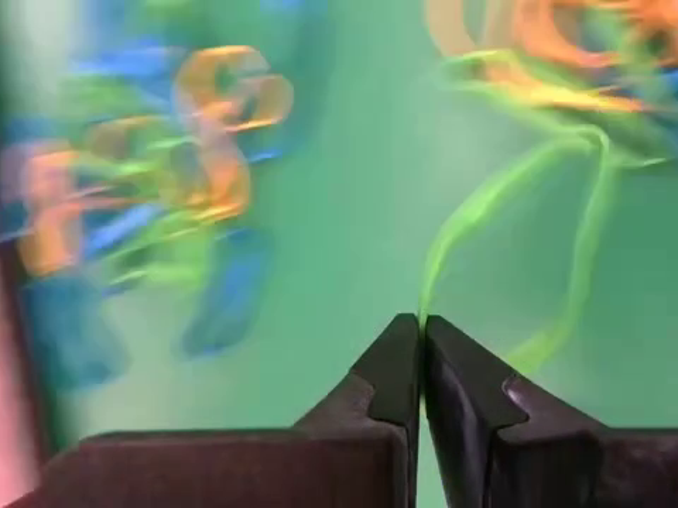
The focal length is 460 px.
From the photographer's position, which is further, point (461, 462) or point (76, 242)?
point (76, 242)

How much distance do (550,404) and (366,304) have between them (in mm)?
141

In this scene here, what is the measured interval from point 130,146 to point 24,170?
0.301ft

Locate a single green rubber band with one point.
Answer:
(564, 225)

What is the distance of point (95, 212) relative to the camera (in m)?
0.260

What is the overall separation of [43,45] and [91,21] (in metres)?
0.049

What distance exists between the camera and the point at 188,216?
0.230 m

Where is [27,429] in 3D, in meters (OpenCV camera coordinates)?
(-0.201, 0.114, 0.310)

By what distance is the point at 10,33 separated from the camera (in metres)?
0.282

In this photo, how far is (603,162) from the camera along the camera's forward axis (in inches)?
6.01

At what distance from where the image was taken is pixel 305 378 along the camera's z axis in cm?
22.1

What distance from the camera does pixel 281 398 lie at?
0.229 metres

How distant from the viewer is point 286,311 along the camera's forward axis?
0.727 feet

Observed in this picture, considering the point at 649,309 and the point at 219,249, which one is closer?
the point at 649,309

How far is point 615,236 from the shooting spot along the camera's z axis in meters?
0.154

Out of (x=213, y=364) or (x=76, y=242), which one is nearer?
(x=213, y=364)

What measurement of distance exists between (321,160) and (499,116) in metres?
0.077

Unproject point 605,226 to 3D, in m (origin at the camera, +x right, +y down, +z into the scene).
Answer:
(0.095, -0.010, 0.155)
